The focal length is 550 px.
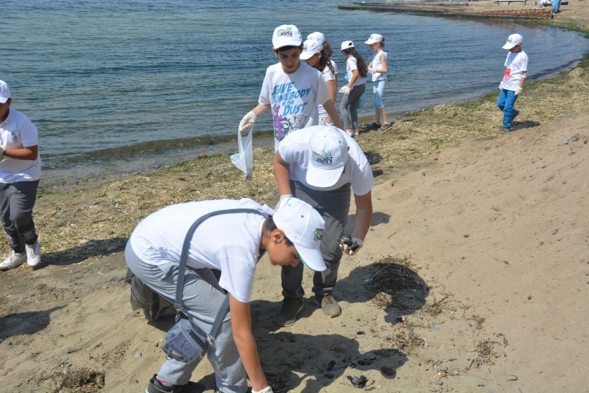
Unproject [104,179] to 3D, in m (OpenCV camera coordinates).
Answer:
(-3.34, -0.30, 9.66)

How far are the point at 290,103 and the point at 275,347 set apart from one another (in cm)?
221

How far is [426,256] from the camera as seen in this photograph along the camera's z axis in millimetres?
5176

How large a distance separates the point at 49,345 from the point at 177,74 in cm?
1390

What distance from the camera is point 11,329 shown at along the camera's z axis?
4.57 m

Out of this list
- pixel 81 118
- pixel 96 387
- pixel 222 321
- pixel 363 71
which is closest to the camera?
pixel 222 321

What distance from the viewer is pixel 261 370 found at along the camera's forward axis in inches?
120

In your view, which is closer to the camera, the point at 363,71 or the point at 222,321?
the point at 222,321

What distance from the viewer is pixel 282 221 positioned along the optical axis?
2840 mm

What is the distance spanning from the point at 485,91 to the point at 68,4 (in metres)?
23.2

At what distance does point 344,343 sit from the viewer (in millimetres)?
4102

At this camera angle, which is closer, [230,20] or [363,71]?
[363,71]

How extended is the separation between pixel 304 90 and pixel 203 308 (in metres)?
2.51

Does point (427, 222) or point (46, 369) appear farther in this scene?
point (427, 222)

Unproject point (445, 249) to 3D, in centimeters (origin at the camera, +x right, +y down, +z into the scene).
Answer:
(142, 50, 516)

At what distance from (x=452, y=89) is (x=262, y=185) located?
1165cm

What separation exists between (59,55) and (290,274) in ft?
54.7

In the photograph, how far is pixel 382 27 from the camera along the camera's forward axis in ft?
105

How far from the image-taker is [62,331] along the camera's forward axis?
176 inches

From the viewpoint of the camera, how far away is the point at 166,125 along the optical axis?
12.8m

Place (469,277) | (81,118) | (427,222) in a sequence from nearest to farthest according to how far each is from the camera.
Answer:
(469,277), (427,222), (81,118)

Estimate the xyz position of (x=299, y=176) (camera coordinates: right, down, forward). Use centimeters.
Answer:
(4, -15, 415)

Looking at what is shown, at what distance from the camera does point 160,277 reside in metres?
3.22
